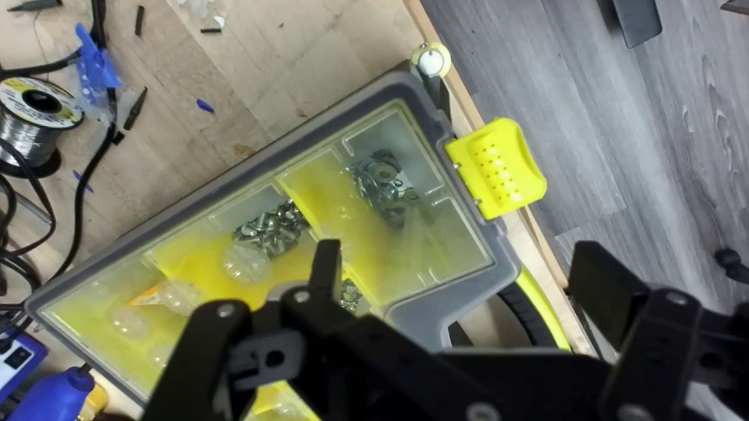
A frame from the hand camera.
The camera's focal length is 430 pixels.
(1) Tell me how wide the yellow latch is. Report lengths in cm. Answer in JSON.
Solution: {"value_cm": 3.4}
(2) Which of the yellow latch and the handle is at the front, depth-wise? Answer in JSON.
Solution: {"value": "yellow latch"}
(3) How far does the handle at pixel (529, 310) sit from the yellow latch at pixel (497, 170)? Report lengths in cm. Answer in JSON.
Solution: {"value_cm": 13.5}
